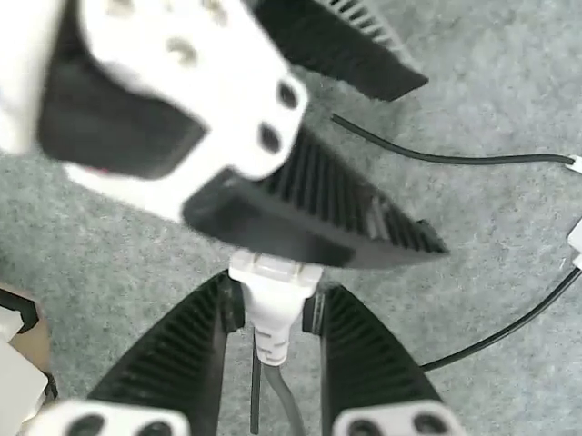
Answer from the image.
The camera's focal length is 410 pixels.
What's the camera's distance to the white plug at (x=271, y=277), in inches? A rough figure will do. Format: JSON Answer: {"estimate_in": 5}
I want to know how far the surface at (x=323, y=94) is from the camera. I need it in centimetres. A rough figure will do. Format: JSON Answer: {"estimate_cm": 19}
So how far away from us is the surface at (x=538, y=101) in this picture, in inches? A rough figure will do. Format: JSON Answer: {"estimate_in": 8}
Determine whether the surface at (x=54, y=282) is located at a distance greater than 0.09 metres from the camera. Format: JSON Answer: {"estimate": true}
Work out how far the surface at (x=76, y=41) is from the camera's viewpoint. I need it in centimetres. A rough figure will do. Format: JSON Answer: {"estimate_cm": 5}
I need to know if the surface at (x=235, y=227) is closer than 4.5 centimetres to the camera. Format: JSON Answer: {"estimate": false}
